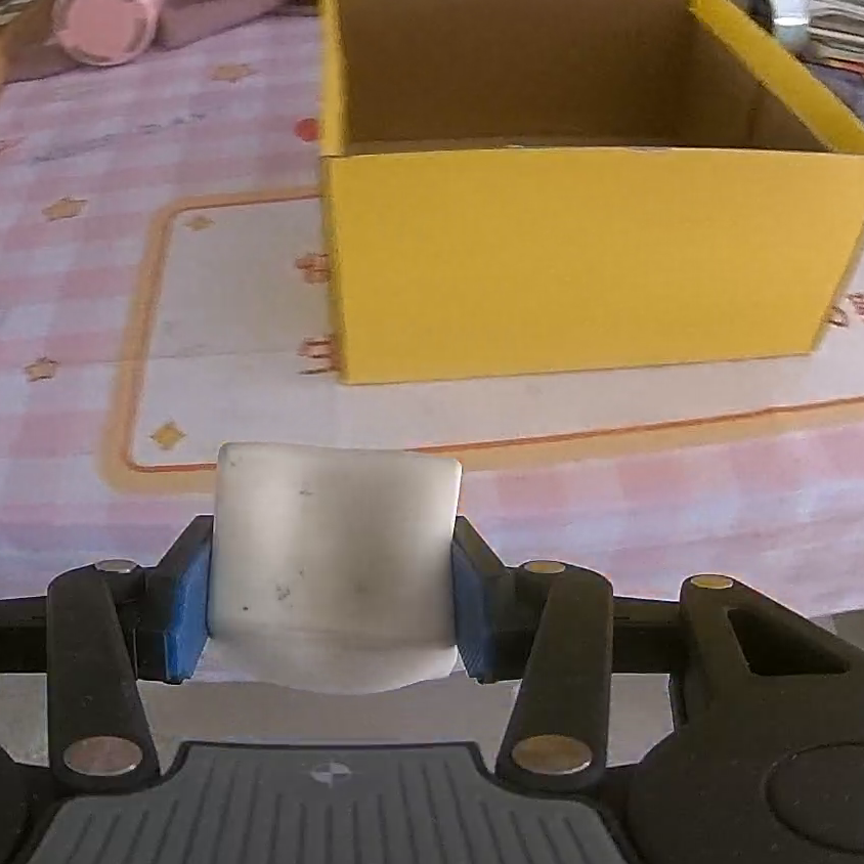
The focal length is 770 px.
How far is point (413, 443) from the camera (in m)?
0.32
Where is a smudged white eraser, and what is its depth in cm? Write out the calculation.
Position in the image: (337, 550)
Opposite edges: (328, 692), (342, 448)
Span in the image = sqrt((342 - 328)^2 + (692 - 448)^2) = 244 px
Physical span: about 4.4 cm
Depth = focal length * physical span / span in the image = 770 * 4.4 / 244 = 13.9 cm
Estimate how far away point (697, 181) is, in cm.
26.2
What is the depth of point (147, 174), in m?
0.48
